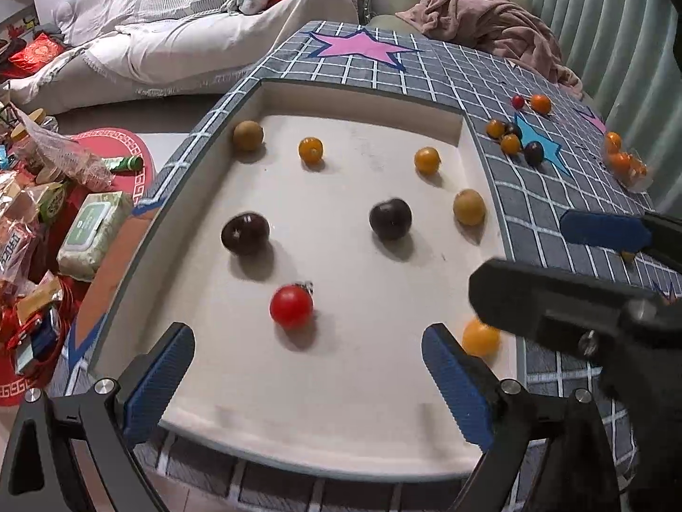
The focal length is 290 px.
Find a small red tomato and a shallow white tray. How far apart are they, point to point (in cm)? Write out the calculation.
Small red tomato: pixel (290, 303), depth ~ 13.9 cm
Shallow white tray: pixel (342, 396), depth ~ 13.0 cm
Gap in the image plane ~ 5.4 cm
Depth gap = 13.9 - 13.0 = 0.9 cm
Straight-line distance = sqrt(gap in the image plane**2 + depth gap**2) = sqrt(5.4**2 + 0.9**2) = 5.5 cm
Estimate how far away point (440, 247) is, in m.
0.18
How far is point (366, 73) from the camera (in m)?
0.34
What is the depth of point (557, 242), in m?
0.19
